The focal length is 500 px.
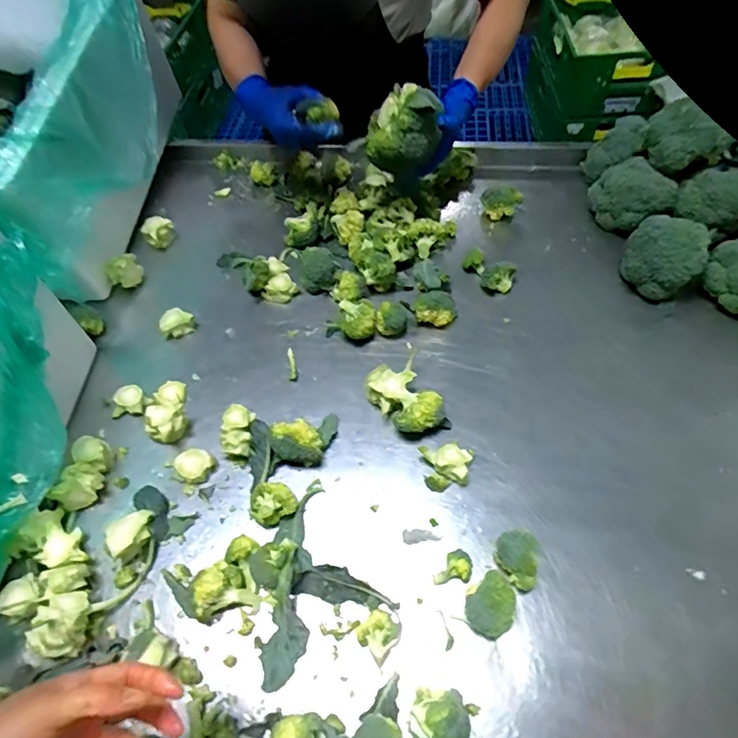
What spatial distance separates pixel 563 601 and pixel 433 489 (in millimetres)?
185

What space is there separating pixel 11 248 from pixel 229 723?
553 mm

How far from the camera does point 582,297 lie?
77.5 centimetres

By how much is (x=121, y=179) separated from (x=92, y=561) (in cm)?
55.6

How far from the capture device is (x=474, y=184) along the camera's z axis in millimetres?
927

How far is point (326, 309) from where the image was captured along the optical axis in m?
0.79

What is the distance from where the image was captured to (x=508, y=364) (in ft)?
2.39

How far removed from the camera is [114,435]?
70.2 centimetres

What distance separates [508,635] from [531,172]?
2.575 ft

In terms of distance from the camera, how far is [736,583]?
545 mm

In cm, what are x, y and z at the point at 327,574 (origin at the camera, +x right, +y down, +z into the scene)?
(-4.8, 23.6, 57.6)

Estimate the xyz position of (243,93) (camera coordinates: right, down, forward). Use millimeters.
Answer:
(-200, -438, 797)

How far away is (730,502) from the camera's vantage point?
599 millimetres

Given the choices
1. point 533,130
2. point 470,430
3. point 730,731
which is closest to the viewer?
point 730,731

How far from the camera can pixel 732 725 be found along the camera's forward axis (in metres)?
0.48

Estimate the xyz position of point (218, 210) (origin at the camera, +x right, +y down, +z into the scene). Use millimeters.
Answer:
(-273, -288, 914)

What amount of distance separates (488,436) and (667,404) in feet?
0.81

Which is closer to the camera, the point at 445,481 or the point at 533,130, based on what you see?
the point at 445,481

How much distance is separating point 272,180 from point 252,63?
0.24 meters

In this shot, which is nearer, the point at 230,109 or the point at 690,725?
the point at 690,725

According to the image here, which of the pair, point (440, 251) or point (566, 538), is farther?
point (440, 251)

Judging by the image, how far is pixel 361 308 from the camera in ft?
2.47

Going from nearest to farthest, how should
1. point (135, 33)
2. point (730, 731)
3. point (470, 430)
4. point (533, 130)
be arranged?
1. point (730, 731)
2. point (470, 430)
3. point (135, 33)
4. point (533, 130)
